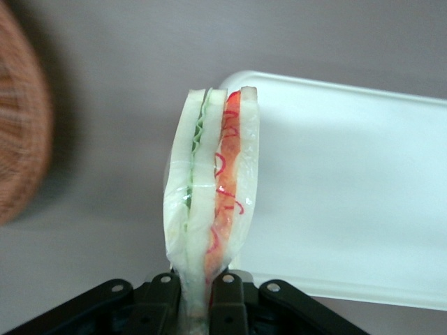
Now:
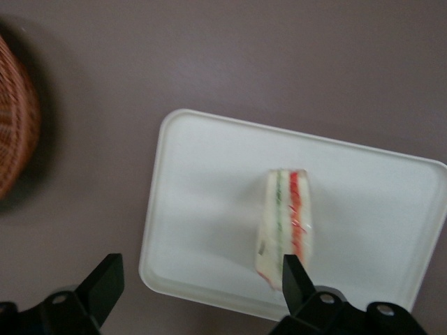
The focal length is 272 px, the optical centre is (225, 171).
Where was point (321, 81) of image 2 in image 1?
[427, 23]
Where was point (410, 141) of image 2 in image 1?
out of view
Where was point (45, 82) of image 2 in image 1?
[51, 46]
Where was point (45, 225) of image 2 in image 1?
[77, 227]
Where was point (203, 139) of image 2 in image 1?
[272, 110]
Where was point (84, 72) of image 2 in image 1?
[106, 29]
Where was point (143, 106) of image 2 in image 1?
[191, 72]
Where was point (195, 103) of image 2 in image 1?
[260, 64]
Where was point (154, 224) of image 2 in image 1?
hidden
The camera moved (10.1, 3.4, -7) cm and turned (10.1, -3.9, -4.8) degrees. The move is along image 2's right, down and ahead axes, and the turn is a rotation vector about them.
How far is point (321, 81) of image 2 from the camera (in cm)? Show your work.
In image 1: (427, 23)
Lens distortion: small
Without the rotation = (427, 23) rotated by (-10.1, 3.9, 4.8) degrees = (451, 91)
Parallax in x = 451 − 321 = 130 px
Pixels from centre = 451 − 225 = 226 px
Depth = (focal length × move right − pixels from centre × move ahead) ÷ parallax = (272 × 10.1 − 226 × (-7)) ÷ 130 = (2747.2 − (-1582)) ÷ 130 = 4329.2 ÷ 130 = 33.3 cm
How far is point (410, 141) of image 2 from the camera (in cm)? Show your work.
In image 1: out of view, so can't triangulate
Depth by eye ≈ 33.5 cm
